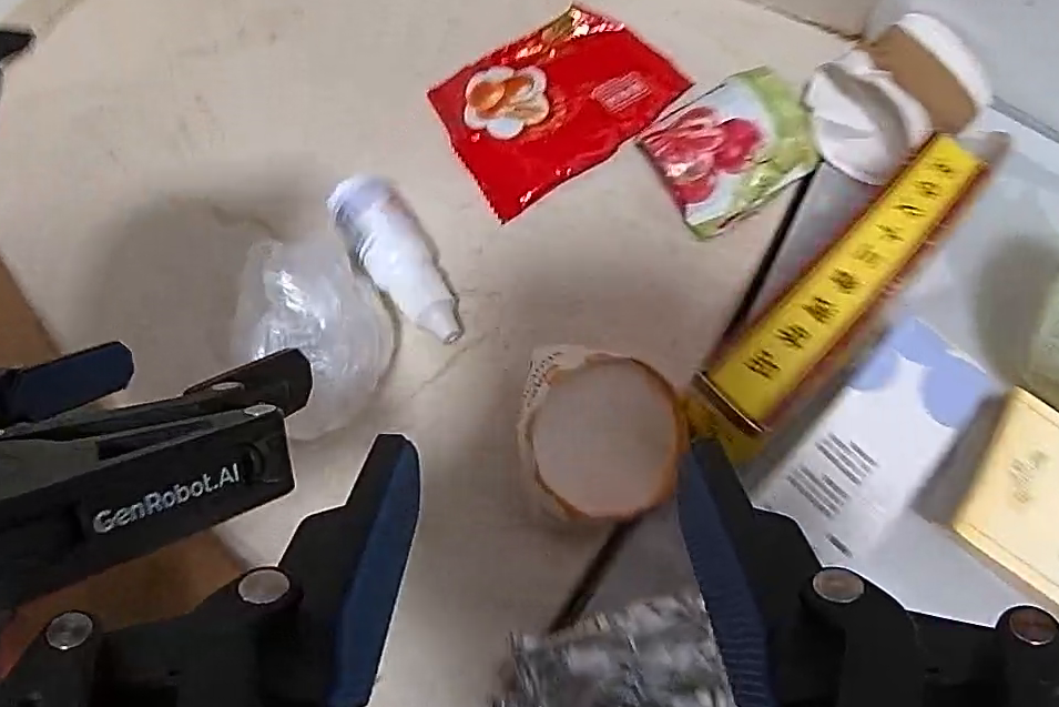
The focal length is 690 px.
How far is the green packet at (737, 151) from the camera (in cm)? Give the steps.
Physical size ≈ 4.4 cm
Endpoints: (703, 94), (767, 201)
Size in the image = √((767 - 703)² + (201 - 94)²) = 125 px
Depth = focal length × physical size / size in the image = 690 × 4.4 / 125 = 24.3 cm
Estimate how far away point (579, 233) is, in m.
0.24
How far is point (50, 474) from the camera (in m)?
0.09
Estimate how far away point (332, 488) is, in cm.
20.8
